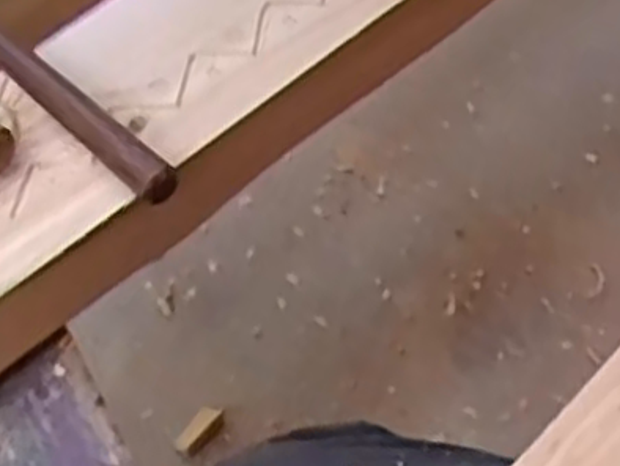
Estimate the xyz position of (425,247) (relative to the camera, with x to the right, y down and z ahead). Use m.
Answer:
(0.134, 0.017, 1.119)

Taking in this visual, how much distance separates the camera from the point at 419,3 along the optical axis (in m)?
0.495

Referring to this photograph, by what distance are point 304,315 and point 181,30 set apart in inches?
24.94

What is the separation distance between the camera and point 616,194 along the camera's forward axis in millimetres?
1150

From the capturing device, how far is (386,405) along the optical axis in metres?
0.985

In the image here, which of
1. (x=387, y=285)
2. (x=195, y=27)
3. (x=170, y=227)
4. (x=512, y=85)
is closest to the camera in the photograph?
(x=170, y=227)

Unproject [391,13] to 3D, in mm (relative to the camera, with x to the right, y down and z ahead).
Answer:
(40, -110, 478)

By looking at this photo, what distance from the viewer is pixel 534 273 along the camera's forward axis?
1.092m

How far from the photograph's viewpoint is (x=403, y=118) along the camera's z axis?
3.917 feet

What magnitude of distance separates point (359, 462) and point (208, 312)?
26.92 inches

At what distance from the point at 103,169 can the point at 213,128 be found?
0.050 metres

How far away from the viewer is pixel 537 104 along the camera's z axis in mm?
1219

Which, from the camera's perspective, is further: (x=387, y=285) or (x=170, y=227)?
(x=387, y=285)

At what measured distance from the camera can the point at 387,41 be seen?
1.592 feet

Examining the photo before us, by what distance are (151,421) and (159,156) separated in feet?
2.136

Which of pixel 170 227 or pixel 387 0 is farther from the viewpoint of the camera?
pixel 387 0

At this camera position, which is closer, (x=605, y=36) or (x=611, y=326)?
(x=611, y=326)

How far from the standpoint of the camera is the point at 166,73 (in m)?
0.455

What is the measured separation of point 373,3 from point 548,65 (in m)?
0.824

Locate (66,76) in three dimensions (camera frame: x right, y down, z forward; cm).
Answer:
(-11.1, -7.2, 44.8)

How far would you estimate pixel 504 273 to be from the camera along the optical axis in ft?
3.583

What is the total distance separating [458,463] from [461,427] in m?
0.558

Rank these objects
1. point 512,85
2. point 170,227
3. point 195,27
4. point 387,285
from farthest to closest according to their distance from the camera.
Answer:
point 512,85
point 387,285
point 195,27
point 170,227
